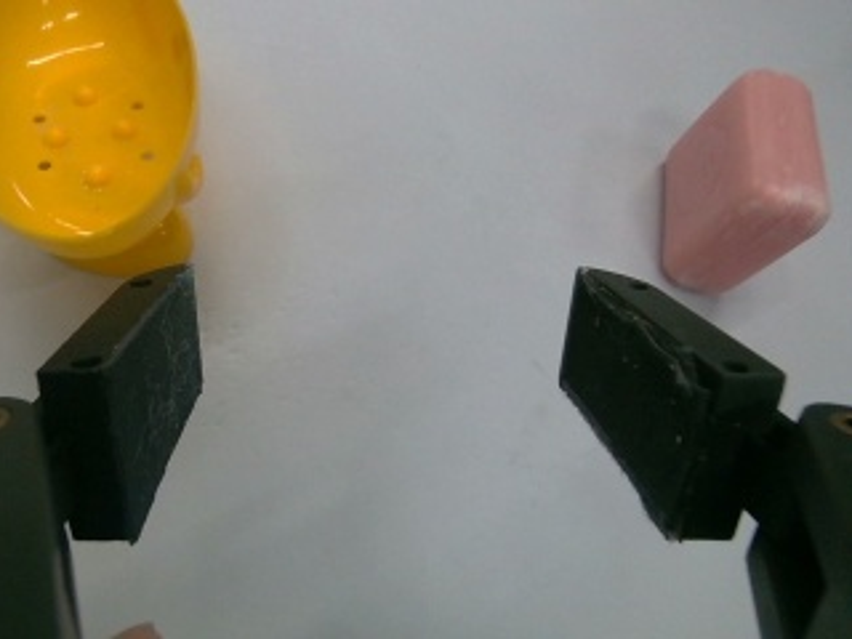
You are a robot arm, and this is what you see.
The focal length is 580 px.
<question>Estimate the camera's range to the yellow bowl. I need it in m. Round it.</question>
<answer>0.20</answer>
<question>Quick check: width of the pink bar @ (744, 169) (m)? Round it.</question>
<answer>0.06</answer>
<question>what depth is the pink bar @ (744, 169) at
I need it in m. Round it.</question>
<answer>0.20</answer>
